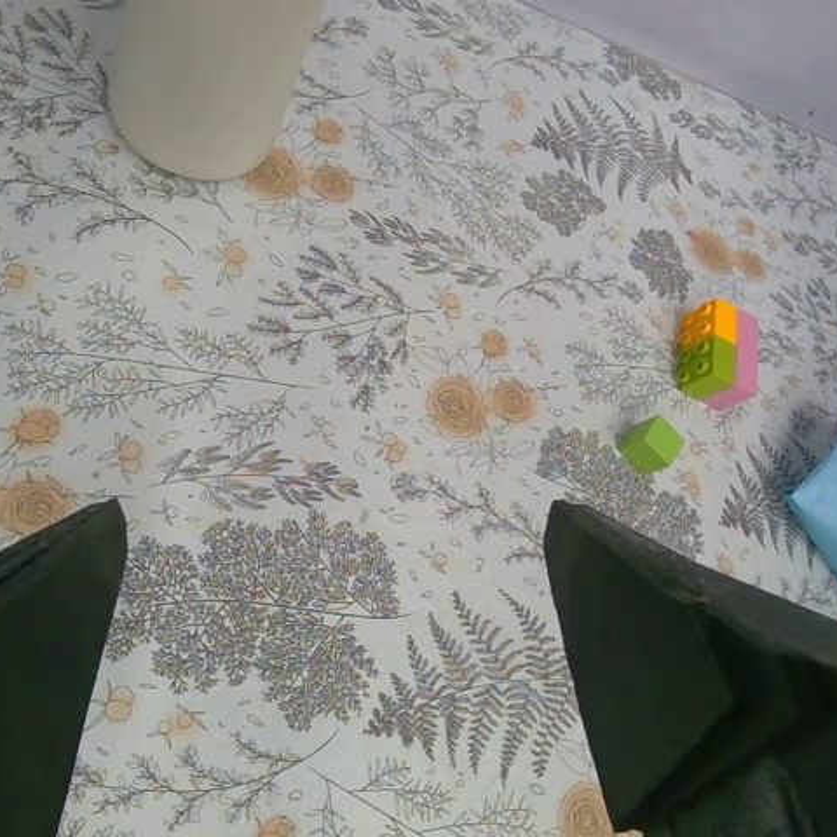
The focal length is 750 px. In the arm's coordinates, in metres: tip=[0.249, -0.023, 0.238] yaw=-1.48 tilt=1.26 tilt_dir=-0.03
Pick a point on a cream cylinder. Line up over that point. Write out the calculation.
Cream cylinder: at (210, 53)
Spot straight below the gripper: (163, 631)
Gap right in the picture ≈ -0.015 m (measured parallel to the ground, though from here the point appears right of the landing spot)
Gap up in the picture ≈ 0.250 m
Picture right, in the arm's axes = (cos(yaw), sin(yaw)) = (cos(-1.48), sin(-1.48)) = (0.091, -0.996)
Picture up, in the arm's axes = (-sin(yaw), cos(yaw)) = (0.996, 0.091)
Move = gap right × picture right + gap up × picture up = -0.015 × (0.091, -0.996) + 0.250 × (0.996, 0.091) = (0.248, 0.038) m
New position = tip + move = (0.249, -0.023) + (0.248, 0.038) = (0.497, 0.015) m
Length of the move = √(0.248² + 0.038²) = 0.251 m
Lined up already (within 0.02 m)? 0.251 ≥ 0.02, so no
